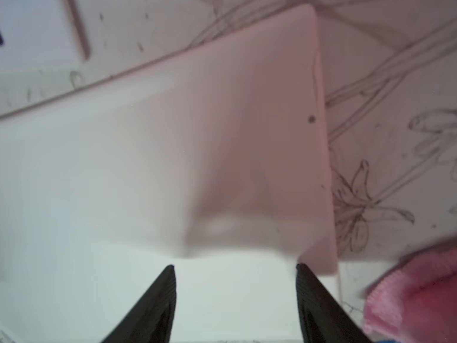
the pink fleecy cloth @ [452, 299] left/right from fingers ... 0.095 m right
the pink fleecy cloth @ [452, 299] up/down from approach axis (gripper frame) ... 0.001 m down
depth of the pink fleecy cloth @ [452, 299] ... 0.088 m
